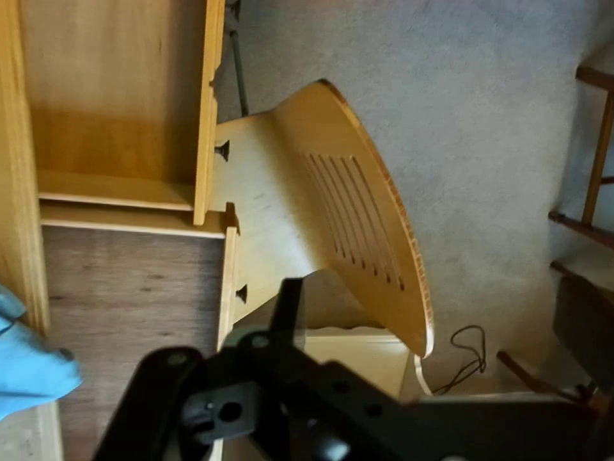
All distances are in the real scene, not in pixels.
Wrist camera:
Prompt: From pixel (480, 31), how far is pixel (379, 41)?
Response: Somewhere around 27.8 centimetres.

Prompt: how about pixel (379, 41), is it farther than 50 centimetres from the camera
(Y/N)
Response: Y

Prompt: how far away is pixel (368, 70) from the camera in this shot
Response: It's roughly 120.4 centimetres from the lens.

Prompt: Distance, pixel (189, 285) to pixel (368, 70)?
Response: Around 75.8 centimetres.

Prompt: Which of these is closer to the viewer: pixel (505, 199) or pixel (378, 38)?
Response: Pixel (378, 38) is closer.

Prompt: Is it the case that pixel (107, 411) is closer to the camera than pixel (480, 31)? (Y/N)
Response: Y

